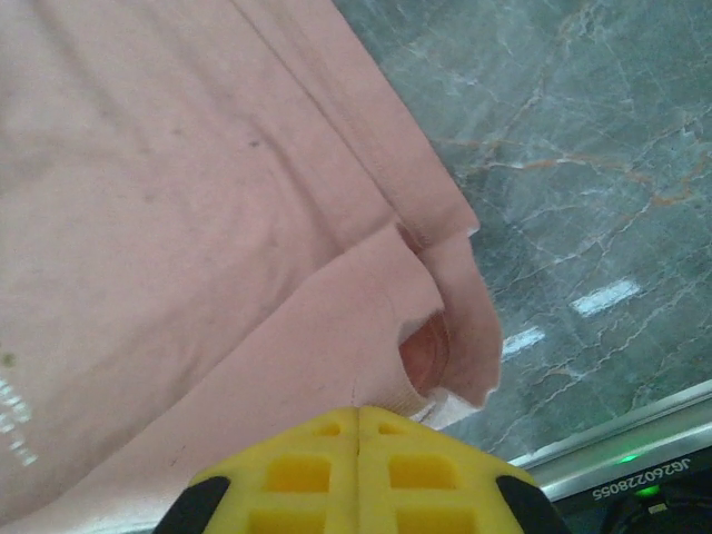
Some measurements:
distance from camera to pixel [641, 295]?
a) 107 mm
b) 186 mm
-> b)
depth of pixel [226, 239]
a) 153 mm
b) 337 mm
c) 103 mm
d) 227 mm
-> d)
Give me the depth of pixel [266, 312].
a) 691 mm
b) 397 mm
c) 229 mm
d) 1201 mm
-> c)
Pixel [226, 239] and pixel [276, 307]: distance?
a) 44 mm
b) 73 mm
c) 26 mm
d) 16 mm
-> a)
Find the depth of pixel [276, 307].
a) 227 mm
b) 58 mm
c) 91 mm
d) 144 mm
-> a)
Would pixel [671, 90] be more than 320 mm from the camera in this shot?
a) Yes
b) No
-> b)
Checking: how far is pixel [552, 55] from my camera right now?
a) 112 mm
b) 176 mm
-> b)
